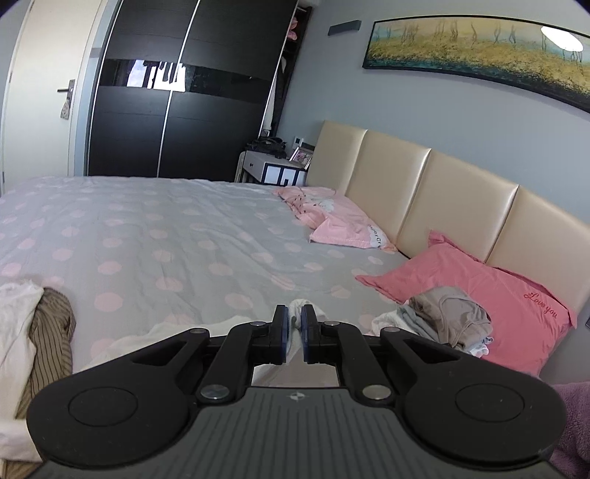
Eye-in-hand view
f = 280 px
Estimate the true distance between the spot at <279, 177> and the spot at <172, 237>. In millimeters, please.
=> 1195 mm
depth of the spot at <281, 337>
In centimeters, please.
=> 10.5 cm
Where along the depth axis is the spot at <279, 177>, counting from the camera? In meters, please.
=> 1.935 m
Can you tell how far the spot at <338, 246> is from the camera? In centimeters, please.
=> 117.5 cm
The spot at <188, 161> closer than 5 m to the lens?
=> yes
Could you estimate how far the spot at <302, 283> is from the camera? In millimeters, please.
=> 835 mm
